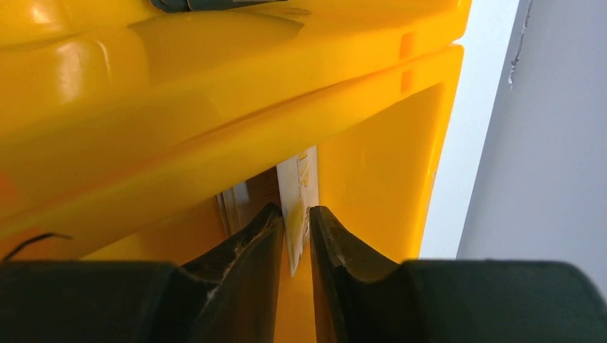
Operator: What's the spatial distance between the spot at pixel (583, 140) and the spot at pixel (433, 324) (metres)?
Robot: 0.478 metres
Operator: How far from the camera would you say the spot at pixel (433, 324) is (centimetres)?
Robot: 2.9 centimetres
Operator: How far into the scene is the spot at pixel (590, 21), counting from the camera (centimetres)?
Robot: 31.8 centimetres
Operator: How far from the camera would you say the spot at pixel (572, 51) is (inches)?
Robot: 13.4 inches
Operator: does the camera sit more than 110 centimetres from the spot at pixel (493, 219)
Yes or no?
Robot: No
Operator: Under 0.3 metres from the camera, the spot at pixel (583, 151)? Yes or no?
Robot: No
